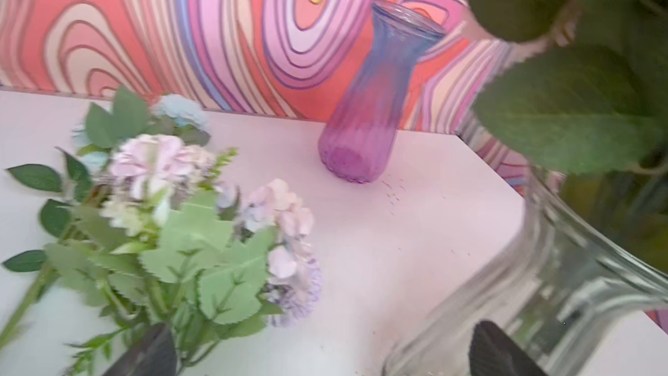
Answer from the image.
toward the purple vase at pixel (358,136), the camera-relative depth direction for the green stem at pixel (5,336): farther
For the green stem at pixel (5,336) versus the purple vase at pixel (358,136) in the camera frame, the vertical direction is down.
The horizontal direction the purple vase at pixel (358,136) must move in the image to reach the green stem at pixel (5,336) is left.
